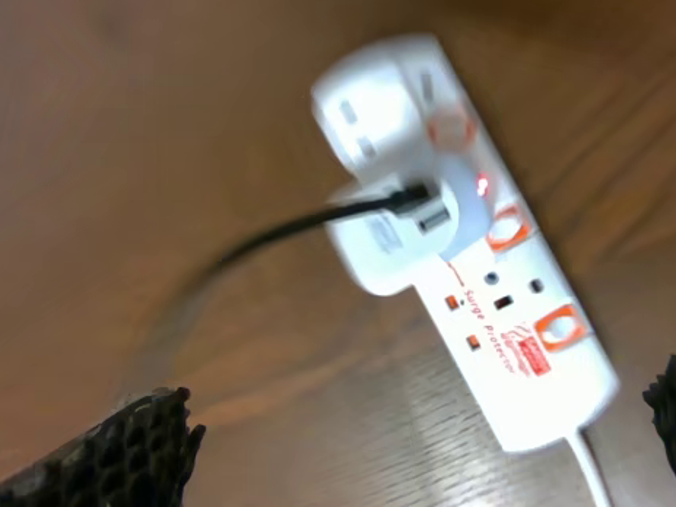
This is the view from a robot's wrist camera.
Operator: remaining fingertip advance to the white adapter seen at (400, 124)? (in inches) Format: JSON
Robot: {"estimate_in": 6.0}
